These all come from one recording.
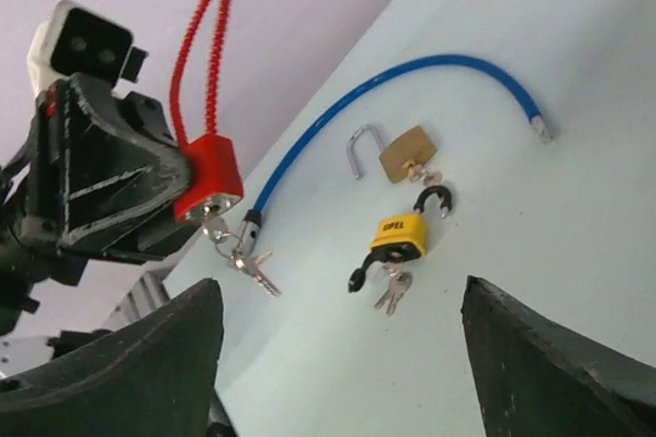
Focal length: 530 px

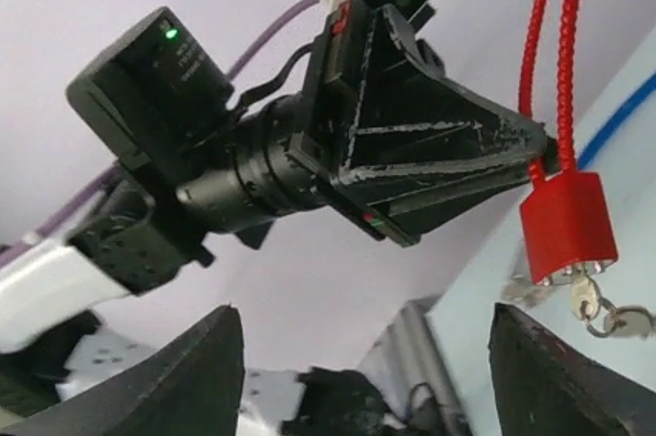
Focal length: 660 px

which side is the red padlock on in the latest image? right
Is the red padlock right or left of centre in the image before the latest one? left
